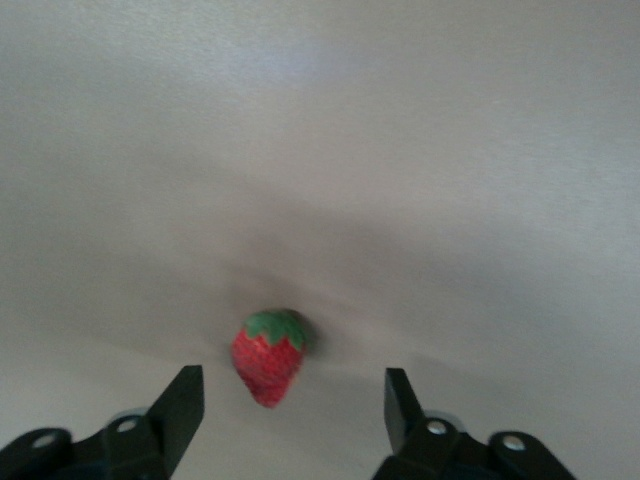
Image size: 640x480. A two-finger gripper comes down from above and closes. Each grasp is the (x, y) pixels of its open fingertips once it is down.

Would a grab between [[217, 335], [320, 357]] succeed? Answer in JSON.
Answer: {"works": true}

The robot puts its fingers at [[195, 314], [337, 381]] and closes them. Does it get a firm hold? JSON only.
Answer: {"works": true}

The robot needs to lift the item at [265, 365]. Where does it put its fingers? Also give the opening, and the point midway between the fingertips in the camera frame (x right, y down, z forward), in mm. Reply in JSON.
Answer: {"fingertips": [[211, 331], [325, 362]], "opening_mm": 53, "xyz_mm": [-24, 47, 173]}

